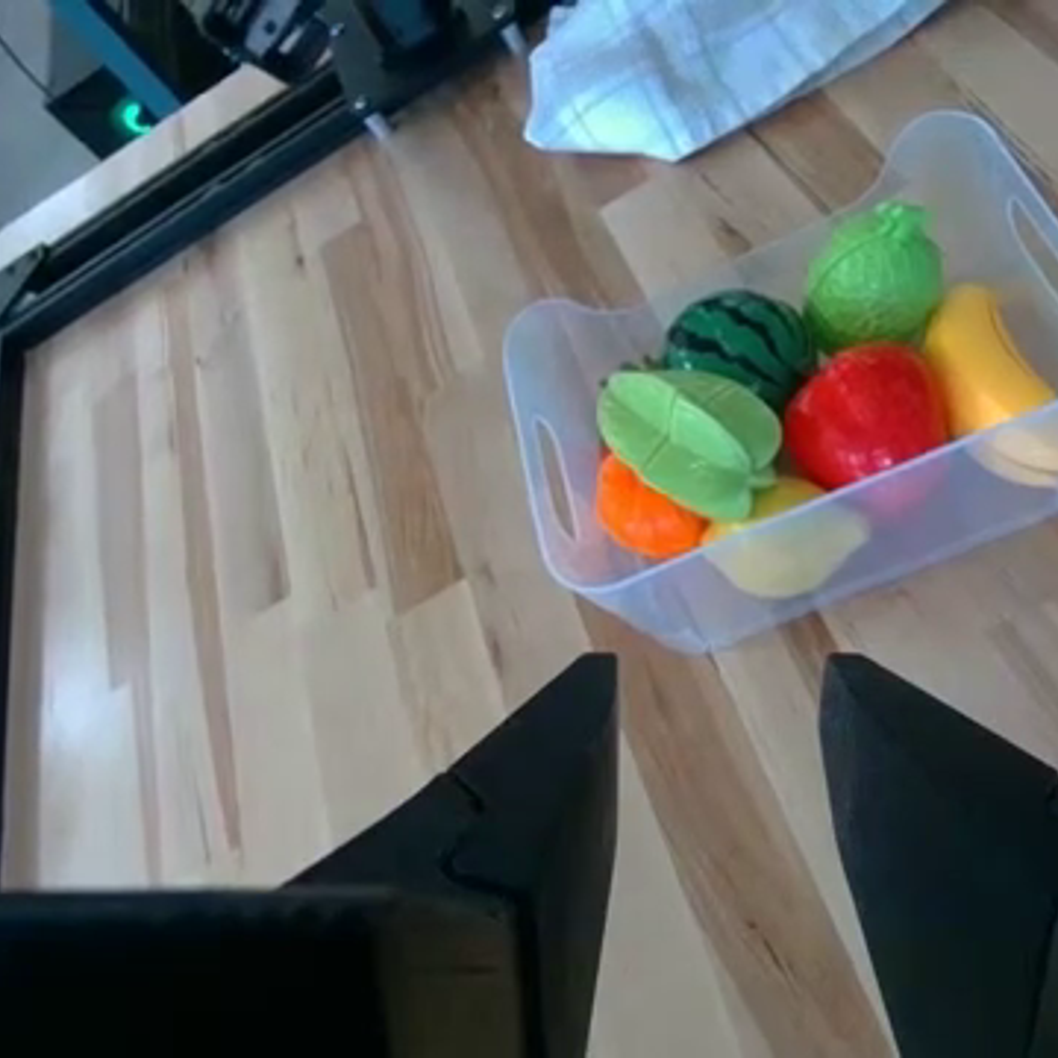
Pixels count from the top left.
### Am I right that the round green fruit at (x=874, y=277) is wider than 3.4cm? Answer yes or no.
yes

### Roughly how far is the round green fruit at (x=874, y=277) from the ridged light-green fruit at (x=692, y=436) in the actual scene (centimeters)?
9.2cm

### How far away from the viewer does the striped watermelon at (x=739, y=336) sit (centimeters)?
34.9cm

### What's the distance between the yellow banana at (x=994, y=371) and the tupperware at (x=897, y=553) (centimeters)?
7.1cm

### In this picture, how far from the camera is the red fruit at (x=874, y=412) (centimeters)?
32.2cm

